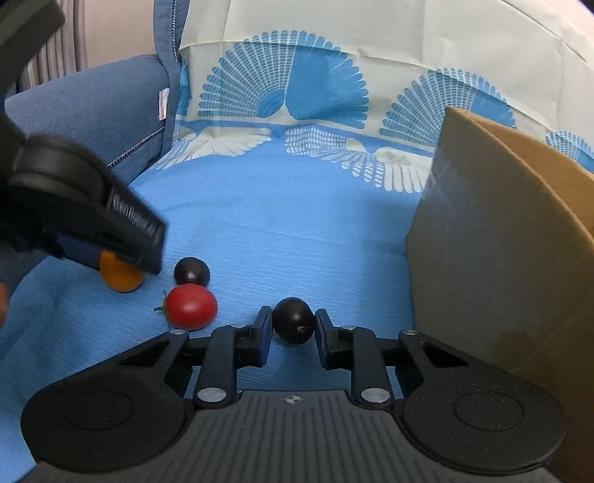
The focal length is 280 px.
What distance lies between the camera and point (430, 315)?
6.33 inches

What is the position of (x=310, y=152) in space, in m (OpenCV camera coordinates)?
(0.025, -0.138, 0.381)

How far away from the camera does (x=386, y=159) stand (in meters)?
0.374

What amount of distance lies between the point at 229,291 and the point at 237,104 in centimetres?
34.1

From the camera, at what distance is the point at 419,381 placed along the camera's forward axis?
0.062 metres

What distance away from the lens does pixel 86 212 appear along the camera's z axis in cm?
7.8

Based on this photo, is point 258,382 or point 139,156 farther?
point 139,156

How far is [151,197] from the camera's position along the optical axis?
0.274 meters

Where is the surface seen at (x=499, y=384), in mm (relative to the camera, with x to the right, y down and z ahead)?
(52, 34, 49)

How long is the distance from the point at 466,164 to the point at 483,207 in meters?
0.040

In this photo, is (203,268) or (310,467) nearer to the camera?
(310,467)

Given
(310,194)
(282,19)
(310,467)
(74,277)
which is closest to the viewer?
(310,467)

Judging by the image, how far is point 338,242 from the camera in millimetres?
244

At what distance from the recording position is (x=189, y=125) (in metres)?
0.425

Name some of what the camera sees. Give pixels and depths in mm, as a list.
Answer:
- cardboard box (501, 242): 98 mm
- dark plum (293, 320): 136 mm
- blue patterned cloth (297, 223): 258 mm

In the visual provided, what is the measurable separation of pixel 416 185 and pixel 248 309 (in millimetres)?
261

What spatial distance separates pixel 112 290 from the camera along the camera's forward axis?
7.23 inches

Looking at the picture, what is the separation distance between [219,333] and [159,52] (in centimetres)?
49.8
